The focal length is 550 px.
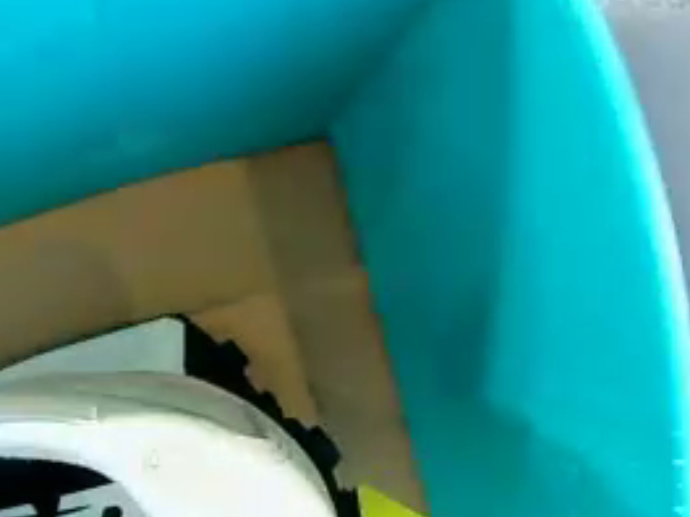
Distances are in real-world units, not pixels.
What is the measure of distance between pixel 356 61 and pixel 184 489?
107 millimetres

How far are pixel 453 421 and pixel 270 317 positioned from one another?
0.073 m

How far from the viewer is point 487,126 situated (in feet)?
0.349

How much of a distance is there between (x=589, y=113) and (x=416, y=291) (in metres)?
0.094

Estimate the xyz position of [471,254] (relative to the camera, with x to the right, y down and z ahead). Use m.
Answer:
(0.030, -0.001, 0.128)

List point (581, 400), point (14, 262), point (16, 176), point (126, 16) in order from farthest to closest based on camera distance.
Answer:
1. point (14, 262)
2. point (16, 176)
3. point (581, 400)
4. point (126, 16)

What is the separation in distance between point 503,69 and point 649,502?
8.6 cm

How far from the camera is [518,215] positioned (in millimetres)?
106

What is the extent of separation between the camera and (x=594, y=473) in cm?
10.0

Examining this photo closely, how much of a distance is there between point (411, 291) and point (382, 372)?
47 mm

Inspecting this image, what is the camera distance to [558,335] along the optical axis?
10.4 cm

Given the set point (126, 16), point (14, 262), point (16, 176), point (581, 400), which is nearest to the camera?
point (126, 16)

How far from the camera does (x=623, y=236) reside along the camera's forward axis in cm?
8.0

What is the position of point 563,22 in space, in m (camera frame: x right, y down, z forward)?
(0.035, -0.038, 0.077)

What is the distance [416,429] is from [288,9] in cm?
15.3

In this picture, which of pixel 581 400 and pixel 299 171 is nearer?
pixel 581 400

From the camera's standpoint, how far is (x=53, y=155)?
5.01 inches

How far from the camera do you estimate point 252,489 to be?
0.073 meters

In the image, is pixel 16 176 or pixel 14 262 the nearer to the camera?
pixel 16 176

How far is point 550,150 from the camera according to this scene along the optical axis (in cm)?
9.1

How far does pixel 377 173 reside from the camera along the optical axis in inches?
6.60

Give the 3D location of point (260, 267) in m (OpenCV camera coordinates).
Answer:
(-0.030, 0.003, 0.192)

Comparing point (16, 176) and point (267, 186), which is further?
point (267, 186)
